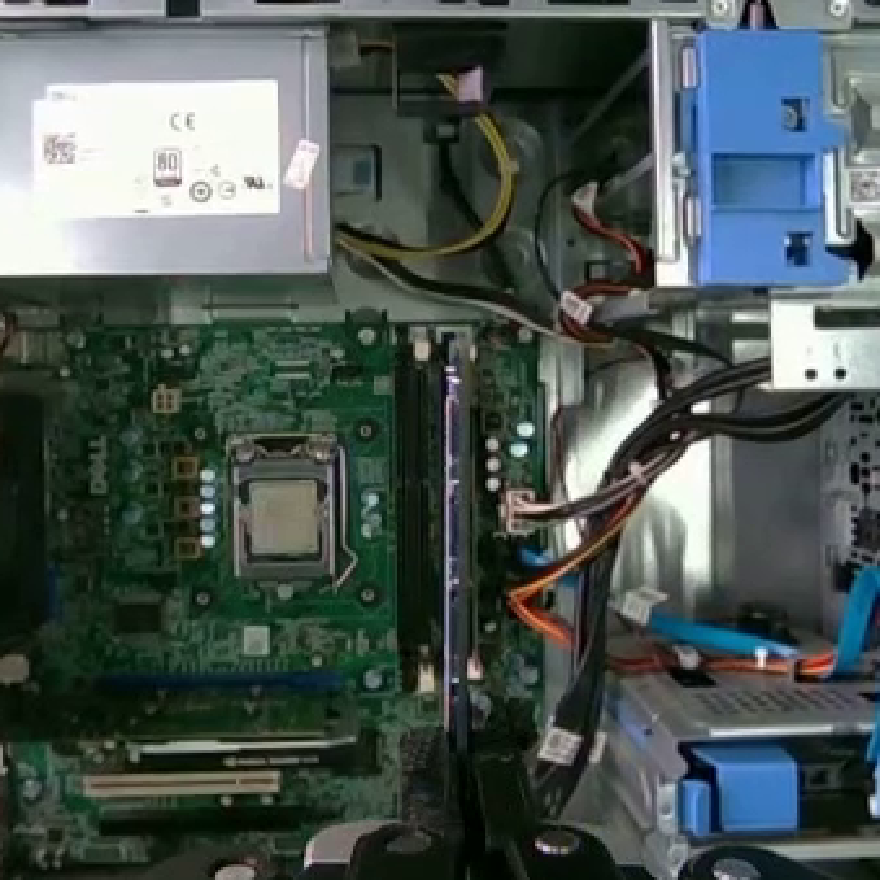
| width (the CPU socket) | 2 in |
